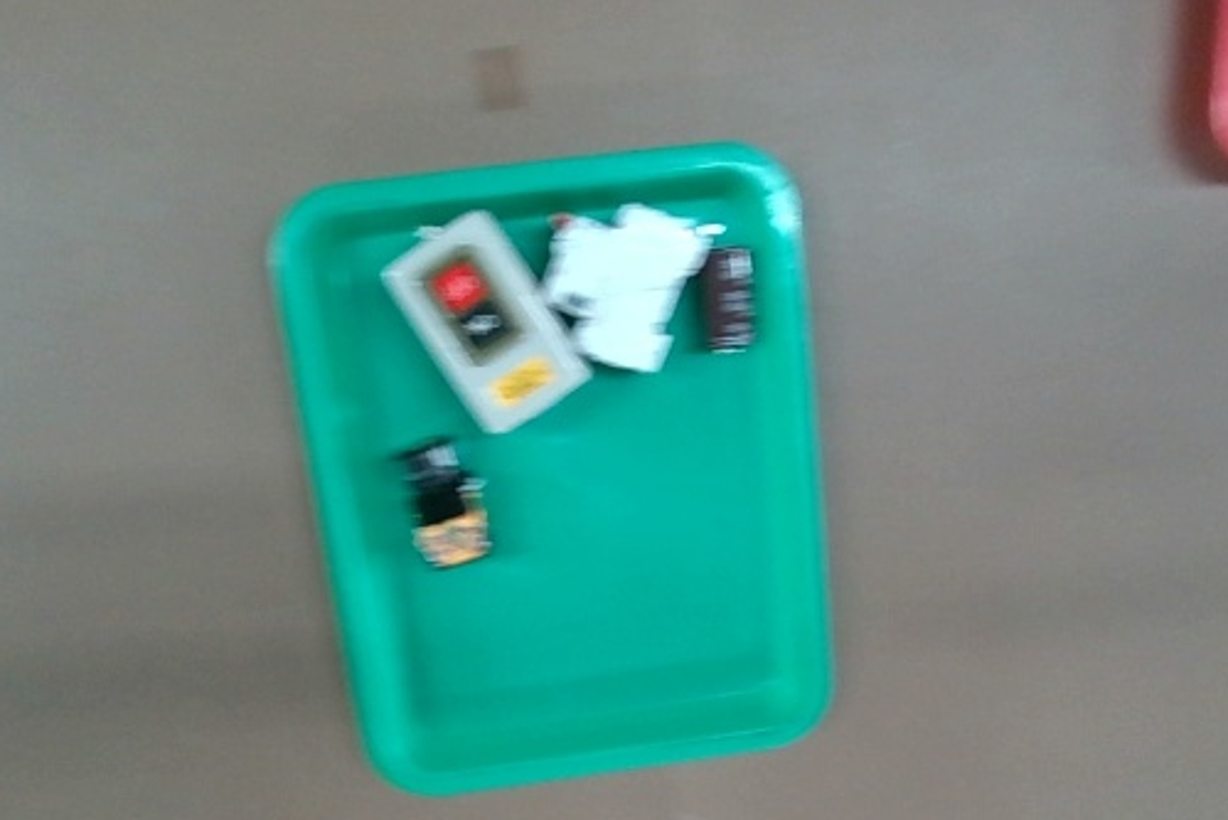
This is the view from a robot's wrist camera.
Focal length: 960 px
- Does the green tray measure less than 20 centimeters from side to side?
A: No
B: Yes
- A
